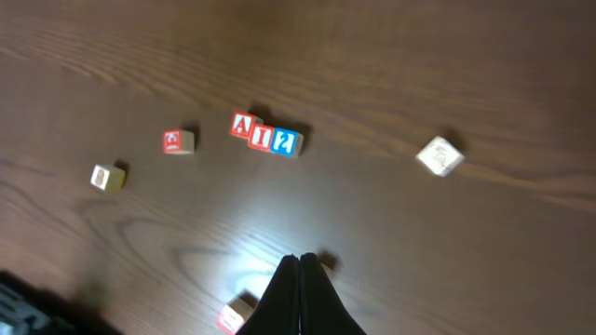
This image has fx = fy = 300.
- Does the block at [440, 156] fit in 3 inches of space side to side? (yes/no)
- Yes
